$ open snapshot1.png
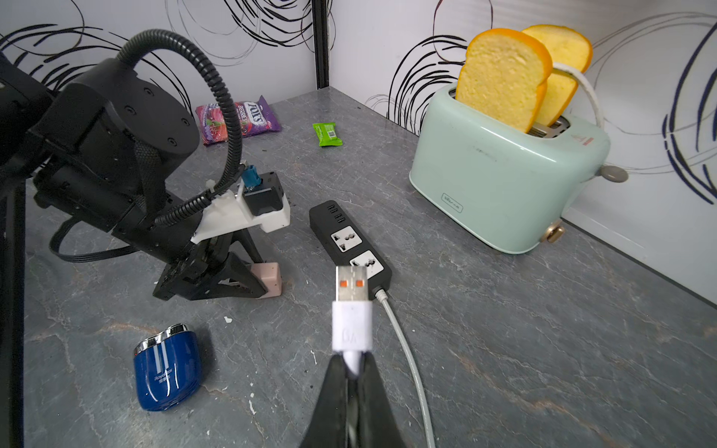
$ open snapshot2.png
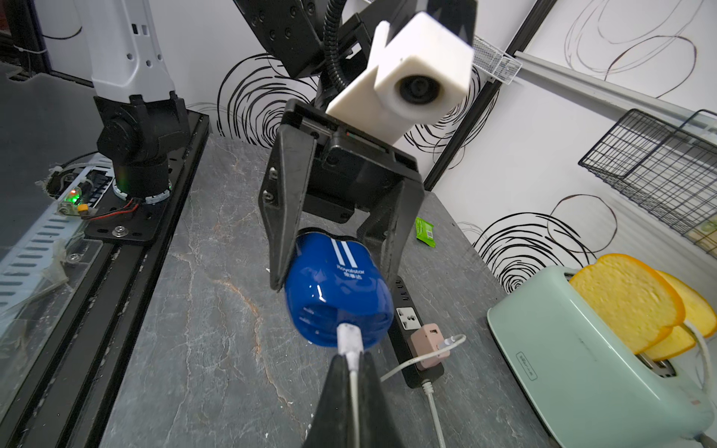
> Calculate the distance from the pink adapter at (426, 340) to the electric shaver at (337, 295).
26.4 cm.
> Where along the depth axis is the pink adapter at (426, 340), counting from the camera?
32.4 cm.
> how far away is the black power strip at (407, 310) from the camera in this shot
40.2 cm.
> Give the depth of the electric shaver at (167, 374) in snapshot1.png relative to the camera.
24.3 cm.
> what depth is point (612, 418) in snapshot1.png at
25.9 cm.
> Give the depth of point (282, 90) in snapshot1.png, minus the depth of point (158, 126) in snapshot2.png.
44.8 cm.
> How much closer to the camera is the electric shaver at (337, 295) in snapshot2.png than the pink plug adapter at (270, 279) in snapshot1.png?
19.6 cm.
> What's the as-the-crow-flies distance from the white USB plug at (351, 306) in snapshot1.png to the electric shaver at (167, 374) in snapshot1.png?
26.0 cm.
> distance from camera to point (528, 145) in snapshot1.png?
28.7 cm.
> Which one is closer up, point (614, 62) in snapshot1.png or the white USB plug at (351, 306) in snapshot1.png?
The white USB plug at (351, 306) in snapshot1.png.
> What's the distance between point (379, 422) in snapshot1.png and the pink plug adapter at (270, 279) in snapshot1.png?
26.4 cm.
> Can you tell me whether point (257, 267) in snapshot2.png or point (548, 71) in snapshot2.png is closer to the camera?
Point (257, 267) in snapshot2.png.
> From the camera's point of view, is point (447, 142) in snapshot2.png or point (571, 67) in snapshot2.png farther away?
Point (447, 142) in snapshot2.png.
